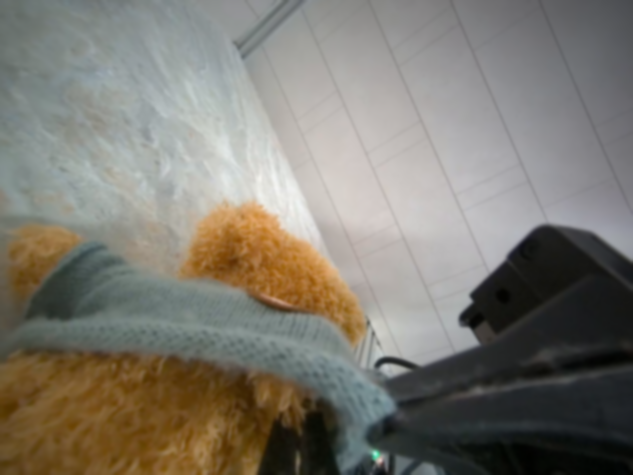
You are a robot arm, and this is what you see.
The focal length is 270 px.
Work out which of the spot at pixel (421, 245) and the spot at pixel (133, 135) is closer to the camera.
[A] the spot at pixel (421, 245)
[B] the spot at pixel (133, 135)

B

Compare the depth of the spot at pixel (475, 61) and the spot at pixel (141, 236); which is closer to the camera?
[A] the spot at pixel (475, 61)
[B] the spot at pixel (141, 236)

B

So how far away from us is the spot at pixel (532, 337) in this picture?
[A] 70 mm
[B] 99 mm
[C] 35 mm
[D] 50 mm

A

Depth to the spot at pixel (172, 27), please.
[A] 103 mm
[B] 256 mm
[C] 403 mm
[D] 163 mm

C

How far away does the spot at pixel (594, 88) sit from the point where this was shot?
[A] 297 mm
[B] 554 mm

B

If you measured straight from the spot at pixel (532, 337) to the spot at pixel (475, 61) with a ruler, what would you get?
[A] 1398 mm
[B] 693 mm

B

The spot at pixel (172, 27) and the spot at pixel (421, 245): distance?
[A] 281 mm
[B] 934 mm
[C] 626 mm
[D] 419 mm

C

